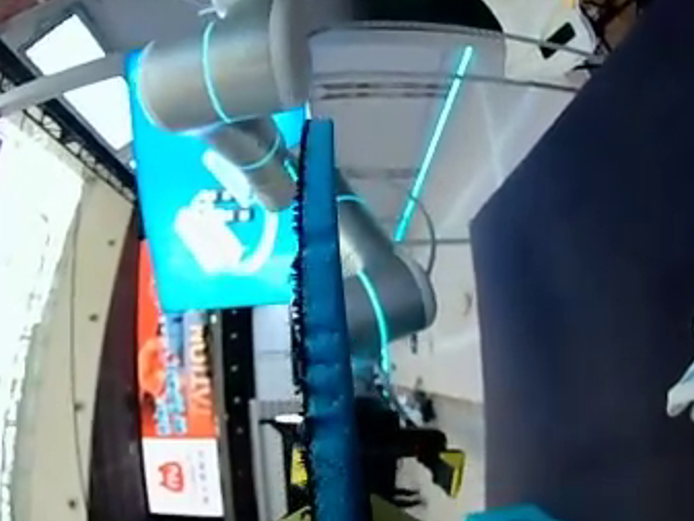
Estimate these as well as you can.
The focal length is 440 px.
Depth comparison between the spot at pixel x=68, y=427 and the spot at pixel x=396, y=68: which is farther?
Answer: the spot at pixel x=68, y=427
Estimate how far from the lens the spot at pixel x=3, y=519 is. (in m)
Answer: 3.69 meters.
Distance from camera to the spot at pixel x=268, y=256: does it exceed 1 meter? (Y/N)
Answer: Y
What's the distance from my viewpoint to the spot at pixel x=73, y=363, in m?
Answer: It's about 4.86 meters away.
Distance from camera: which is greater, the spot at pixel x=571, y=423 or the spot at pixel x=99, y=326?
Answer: The spot at pixel x=99, y=326 sits farther back.
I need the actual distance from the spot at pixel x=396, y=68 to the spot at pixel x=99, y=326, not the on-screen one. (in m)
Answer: 4.86 meters or so.
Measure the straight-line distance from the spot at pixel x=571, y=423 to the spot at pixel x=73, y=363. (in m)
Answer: Just about 5.95 meters.
